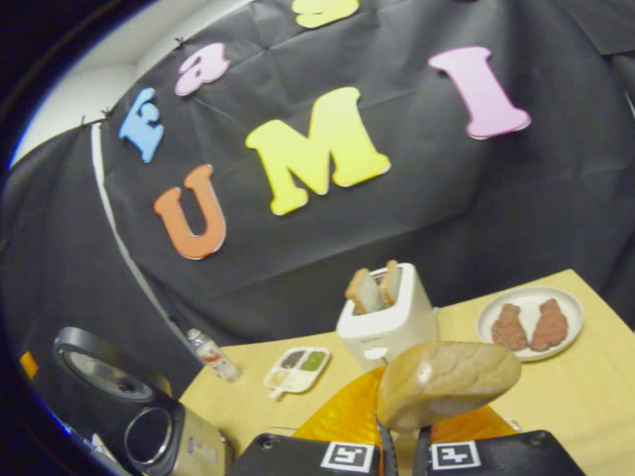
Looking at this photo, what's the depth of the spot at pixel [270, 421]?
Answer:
44.2 cm
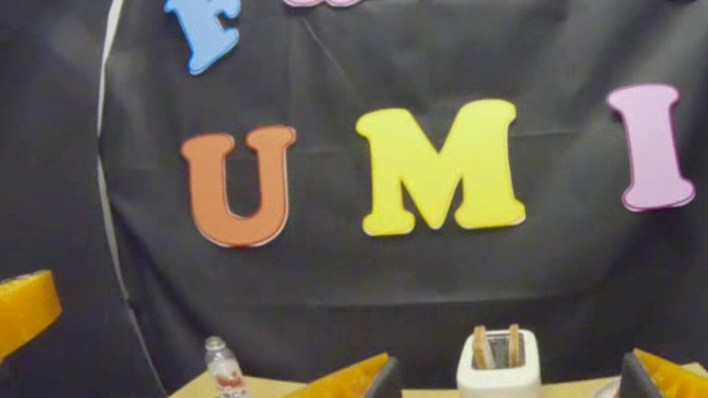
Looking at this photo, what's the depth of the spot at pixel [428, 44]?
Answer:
93.9 cm
